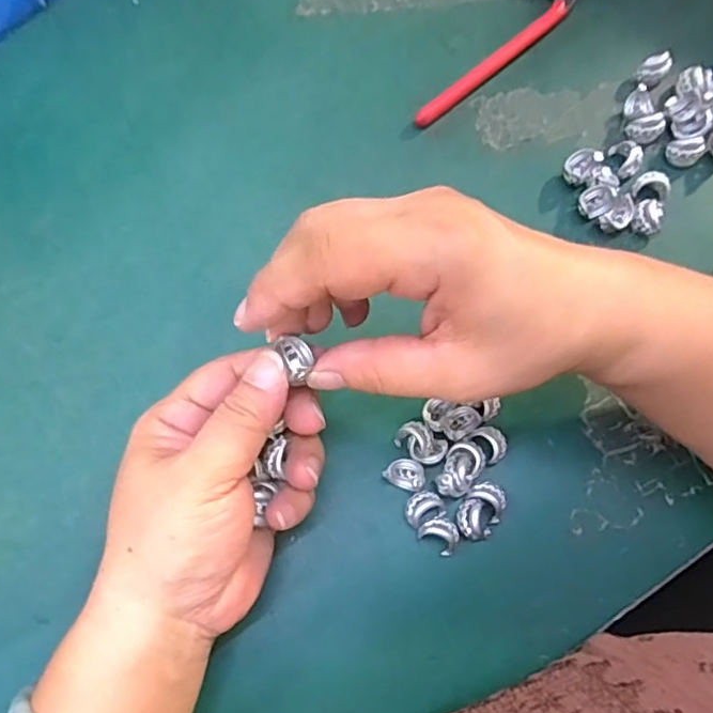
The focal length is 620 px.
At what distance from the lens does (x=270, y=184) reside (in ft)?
1.095

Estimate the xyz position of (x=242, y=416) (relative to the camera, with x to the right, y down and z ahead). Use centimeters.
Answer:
(-4.1, 2.2, 21.6)

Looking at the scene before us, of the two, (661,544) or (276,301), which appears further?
(661,544)

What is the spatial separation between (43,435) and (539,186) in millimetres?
277

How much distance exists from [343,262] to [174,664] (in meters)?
0.151

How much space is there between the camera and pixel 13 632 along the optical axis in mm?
259

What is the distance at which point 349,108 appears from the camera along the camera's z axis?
34.8 centimetres

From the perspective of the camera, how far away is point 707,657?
8.14 inches

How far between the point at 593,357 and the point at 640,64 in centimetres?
21.5

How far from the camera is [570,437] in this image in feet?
0.967

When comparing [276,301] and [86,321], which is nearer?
[276,301]

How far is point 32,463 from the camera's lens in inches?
11.18

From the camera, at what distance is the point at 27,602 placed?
0.866 ft

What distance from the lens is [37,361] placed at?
302 millimetres

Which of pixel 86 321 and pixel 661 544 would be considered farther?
pixel 86 321

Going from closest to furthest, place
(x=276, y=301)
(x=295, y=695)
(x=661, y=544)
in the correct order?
(x=276, y=301) < (x=295, y=695) < (x=661, y=544)

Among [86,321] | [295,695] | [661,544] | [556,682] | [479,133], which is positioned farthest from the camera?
[479,133]

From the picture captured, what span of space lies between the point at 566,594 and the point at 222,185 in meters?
0.263

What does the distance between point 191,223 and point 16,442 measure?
140 millimetres

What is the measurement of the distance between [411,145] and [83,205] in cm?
17.5

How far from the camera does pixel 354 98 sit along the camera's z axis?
13.79 inches

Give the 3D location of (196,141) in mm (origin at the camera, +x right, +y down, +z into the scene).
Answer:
(-86, -112, 342)

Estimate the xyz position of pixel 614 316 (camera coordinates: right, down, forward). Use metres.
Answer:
(0.084, -0.012, 0.211)
